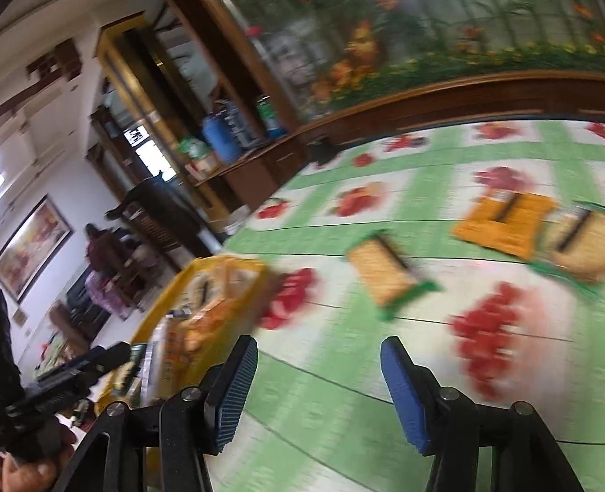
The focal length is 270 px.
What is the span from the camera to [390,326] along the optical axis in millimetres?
199

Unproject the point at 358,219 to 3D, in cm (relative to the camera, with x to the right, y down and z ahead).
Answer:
(7.2, -3.5, 34.6)

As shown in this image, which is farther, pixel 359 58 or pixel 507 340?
pixel 359 58

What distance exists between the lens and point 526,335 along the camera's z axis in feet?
0.417

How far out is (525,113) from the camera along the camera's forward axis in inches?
27.69

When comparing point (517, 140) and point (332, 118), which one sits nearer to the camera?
point (517, 140)

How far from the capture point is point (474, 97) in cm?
80.2

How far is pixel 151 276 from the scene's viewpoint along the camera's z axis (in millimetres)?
3060

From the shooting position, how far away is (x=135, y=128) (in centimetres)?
382.2

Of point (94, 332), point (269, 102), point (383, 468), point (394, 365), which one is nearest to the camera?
point (394, 365)

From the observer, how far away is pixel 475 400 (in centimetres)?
11.9

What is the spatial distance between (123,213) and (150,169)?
9.920ft

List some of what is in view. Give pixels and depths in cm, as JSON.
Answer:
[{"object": "orange pack", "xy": [504, 227], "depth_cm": 17.7}, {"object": "green-edged cracker pack", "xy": [380, 275], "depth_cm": 22.1}, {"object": "tray", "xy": [168, 302], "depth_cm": 37.7}]

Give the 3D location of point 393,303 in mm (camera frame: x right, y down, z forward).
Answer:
(70, 43, 197)

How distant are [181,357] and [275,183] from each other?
1393 millimetres

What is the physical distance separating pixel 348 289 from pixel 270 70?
1438 millimetres

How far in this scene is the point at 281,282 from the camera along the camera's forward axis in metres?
0.323

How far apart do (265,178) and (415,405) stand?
157.6cm
